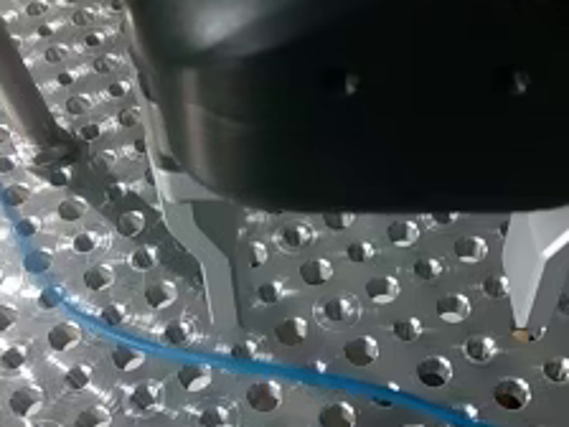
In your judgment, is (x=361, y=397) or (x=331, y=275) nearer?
(x=361, y=397)

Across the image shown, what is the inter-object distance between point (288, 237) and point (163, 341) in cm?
4.7

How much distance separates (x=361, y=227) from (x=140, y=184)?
0.236ft

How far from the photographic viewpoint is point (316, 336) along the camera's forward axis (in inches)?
8.18

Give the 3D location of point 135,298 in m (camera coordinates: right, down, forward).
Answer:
(-0.042, 0.024, 0.222)

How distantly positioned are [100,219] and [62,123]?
4.5 cm

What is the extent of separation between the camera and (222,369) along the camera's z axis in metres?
0.206

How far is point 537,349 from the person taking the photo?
0.197m

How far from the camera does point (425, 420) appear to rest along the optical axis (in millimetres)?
190

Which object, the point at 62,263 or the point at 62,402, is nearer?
the point at 62,402

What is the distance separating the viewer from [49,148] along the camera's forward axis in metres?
0.253

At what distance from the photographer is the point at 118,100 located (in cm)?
27.0

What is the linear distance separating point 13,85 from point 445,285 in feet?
0.451

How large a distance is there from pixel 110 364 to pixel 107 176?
0.067 m

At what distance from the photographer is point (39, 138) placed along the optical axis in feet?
0.817

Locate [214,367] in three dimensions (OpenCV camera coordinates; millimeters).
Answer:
(-19, 41, 206)

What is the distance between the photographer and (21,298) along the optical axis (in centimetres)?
22.7

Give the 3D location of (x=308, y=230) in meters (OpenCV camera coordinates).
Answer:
(0.007, 0.005, 0.228)

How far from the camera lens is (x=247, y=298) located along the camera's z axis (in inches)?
8.57

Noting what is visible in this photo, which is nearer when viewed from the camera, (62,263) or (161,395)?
(161,395)
